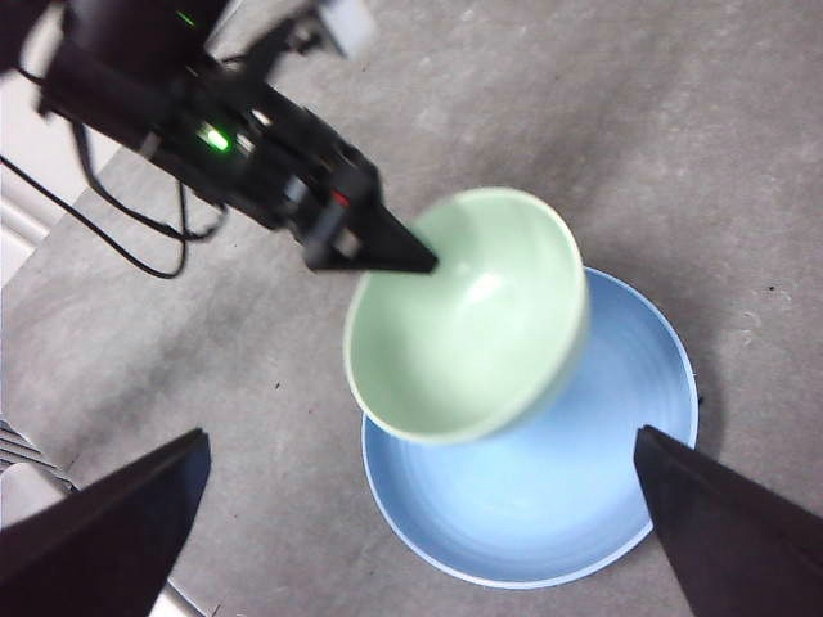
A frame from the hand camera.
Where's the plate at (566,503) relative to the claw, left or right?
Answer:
Right
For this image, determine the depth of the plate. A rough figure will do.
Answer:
320 millimeters
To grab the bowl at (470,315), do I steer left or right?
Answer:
Right
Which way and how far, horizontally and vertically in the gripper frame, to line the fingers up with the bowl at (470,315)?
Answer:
28 millimeters right, 58 millimeters down
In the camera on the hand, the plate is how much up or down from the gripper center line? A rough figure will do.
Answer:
144 millimeters down
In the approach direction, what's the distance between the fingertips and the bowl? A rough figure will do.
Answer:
217 millimeters
